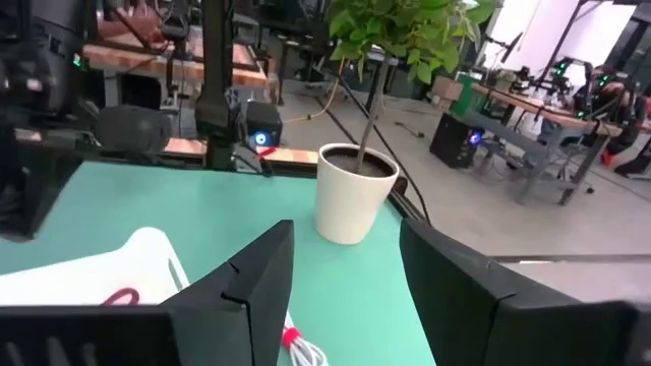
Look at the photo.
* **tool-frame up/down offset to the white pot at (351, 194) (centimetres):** 14.0 down
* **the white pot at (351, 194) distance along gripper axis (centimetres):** 36.9
